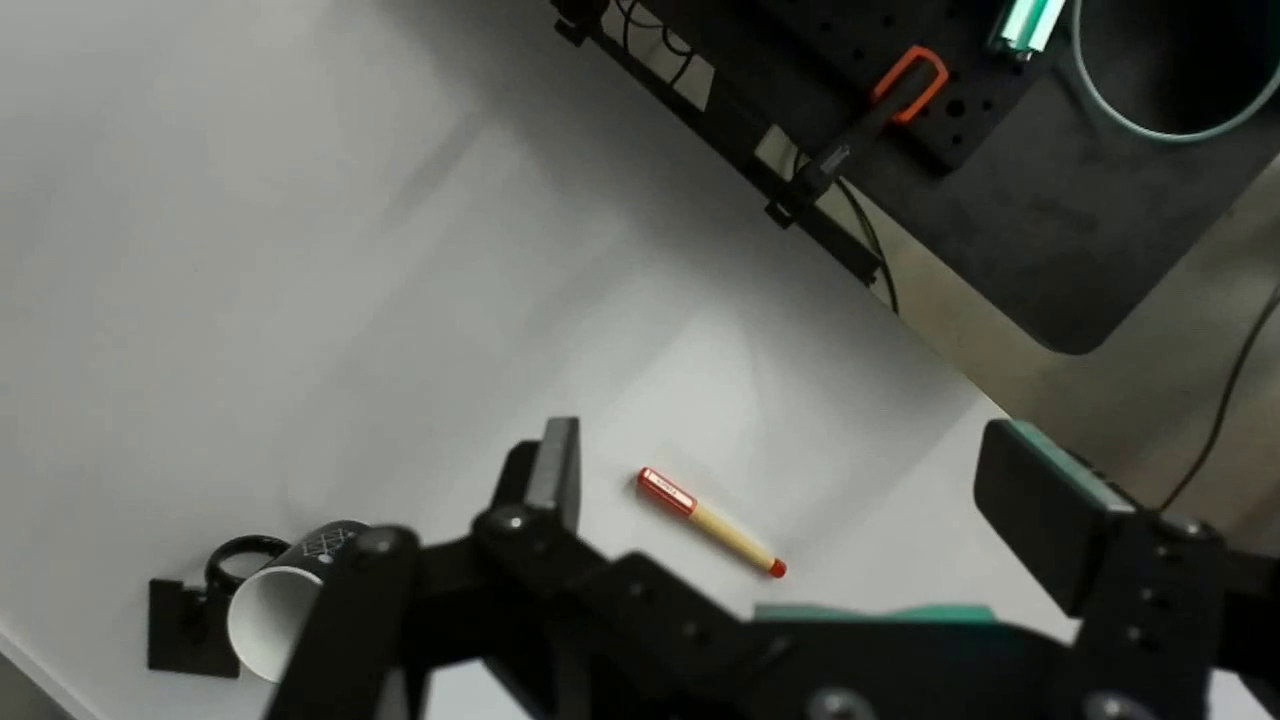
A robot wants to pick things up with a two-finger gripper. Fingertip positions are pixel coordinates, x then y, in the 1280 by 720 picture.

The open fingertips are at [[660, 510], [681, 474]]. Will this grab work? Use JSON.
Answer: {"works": true}

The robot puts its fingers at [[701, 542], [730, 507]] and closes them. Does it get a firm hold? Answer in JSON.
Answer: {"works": true}

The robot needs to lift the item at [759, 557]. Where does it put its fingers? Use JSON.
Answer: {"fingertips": [[697, 541], [725, 502]]}

